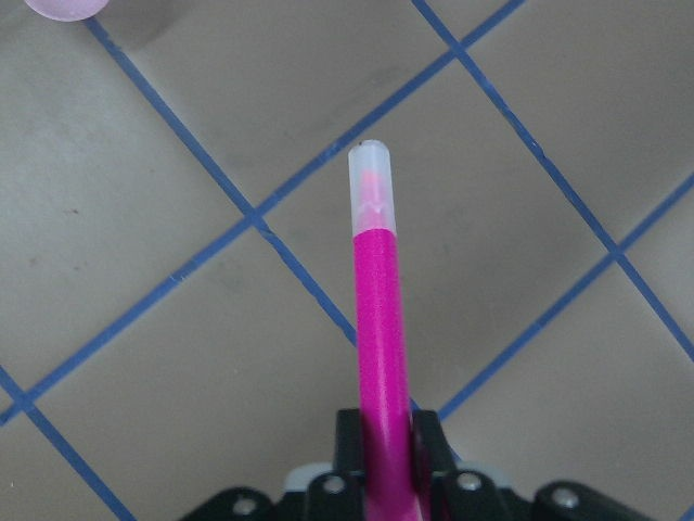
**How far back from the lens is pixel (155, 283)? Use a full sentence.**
From where the picture was taken, pixel (155, 283) is about 16.7 inches away.

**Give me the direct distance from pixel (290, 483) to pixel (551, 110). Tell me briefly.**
Straight-line distance, pixel (290, 483) to pixel (551, 110): 17.6 inches.

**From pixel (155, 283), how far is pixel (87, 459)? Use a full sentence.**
The 3D distance between pixel (155, 283) and pixel (87, 459) comes to 6.1 inches.

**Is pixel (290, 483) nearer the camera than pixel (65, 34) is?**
yes

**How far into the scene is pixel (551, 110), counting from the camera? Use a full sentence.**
From where the picture was taken, pixel (551, 110) is about 18.5 inches away.

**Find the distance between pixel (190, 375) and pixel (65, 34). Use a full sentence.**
Taking depth into account, pixel (190, 375) and pixel (65, 34) are 12.0 inches apart.

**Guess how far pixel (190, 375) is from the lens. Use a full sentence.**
Seen from the camera, pixel (190, 375) lies at a depth of 16.8 inches.

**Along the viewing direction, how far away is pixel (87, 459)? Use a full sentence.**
From the lens, pixel (87, 459) is about 16.3 inches away.

